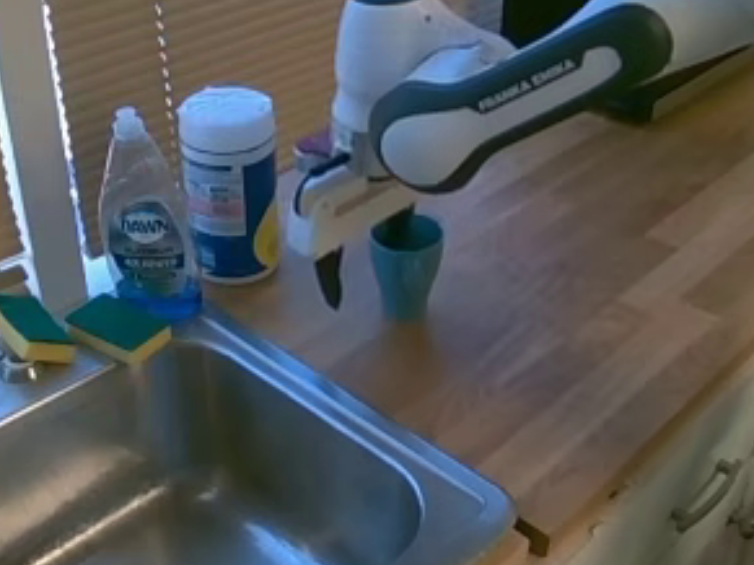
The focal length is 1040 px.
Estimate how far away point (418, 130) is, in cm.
83.1
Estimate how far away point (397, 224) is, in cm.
110.4
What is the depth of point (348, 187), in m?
0.992
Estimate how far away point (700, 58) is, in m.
0.768
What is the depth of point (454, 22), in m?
0.911
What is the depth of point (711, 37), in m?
0.751
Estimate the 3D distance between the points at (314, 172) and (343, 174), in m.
0.038
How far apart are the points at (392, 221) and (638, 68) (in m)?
0.403
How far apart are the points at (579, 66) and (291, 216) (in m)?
0.337
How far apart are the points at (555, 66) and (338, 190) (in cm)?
27.7
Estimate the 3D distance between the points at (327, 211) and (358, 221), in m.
0.057
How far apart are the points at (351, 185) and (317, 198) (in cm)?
4.1
